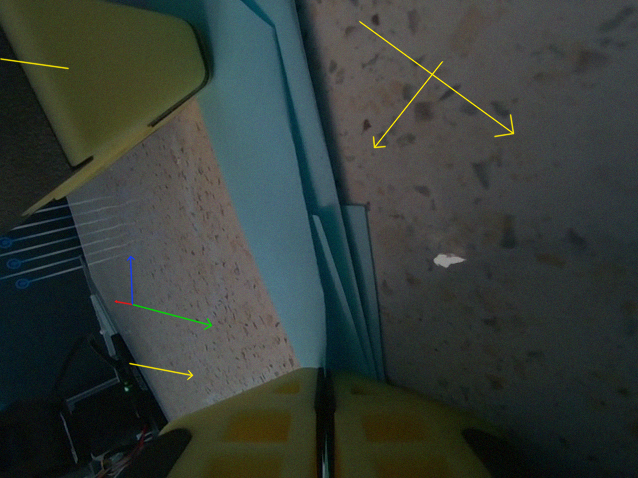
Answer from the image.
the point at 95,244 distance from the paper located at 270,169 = 41 cm
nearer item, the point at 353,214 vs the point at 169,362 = the point at 353,214
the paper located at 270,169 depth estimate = 9 cm
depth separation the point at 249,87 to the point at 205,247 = 6 cm
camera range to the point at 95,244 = 43 cm
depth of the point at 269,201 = 10 cm
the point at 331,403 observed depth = 8 cm
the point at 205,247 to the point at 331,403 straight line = 9 cm
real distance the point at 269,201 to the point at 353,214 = 3 cm
